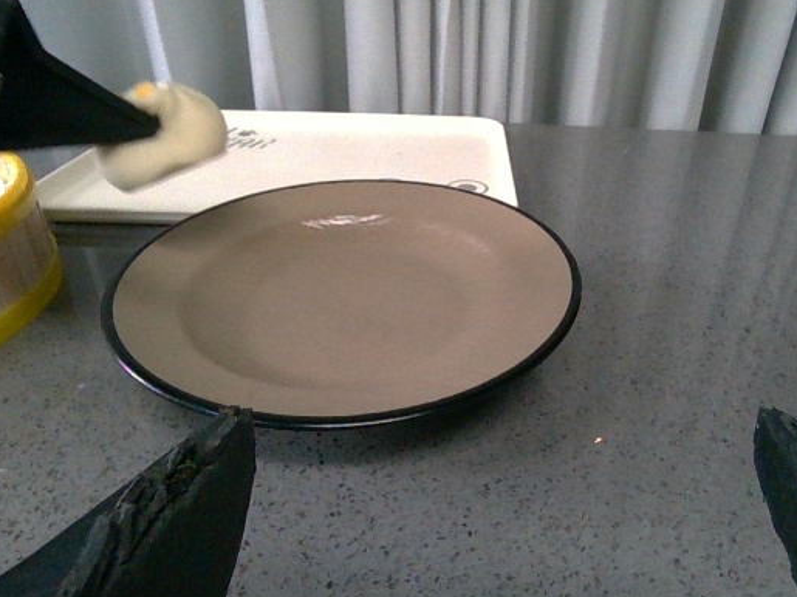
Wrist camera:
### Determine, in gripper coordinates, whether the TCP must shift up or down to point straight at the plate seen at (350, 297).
You'd move down.

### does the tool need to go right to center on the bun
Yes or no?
No

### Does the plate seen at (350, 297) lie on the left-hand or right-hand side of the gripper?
Pretty sure it's left.

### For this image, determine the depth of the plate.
It's about 13.8 inches away.

